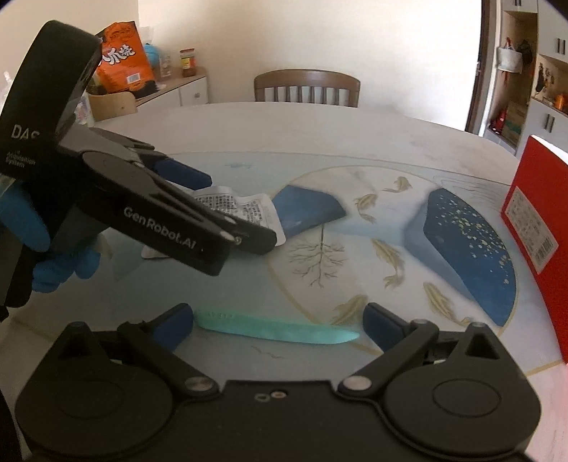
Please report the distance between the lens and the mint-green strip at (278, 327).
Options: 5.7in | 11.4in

5.7in

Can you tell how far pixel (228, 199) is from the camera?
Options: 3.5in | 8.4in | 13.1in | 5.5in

8.4in

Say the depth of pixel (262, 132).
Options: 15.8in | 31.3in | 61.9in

15.8in

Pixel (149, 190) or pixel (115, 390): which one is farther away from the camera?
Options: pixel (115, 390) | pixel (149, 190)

pixel (149, 190)

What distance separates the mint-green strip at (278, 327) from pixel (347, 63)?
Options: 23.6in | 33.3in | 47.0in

47.0in

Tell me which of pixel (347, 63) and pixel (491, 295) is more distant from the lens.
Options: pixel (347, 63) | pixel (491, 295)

pixel (347, 63)

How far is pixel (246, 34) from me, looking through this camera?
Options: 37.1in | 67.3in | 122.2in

37.1in

